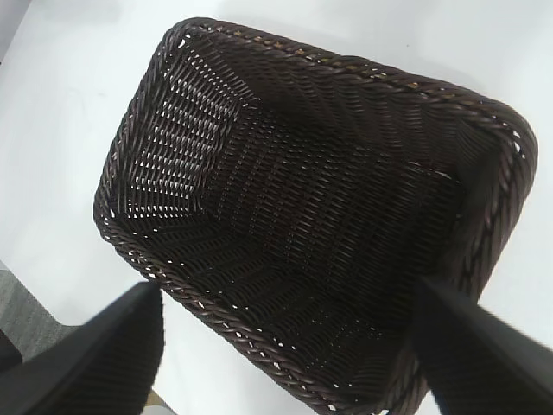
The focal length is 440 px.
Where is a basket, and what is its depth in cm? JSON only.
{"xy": [174, 164], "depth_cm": 40.0}
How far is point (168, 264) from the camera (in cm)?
32.5
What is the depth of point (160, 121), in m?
0.376
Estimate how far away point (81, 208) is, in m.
0.512
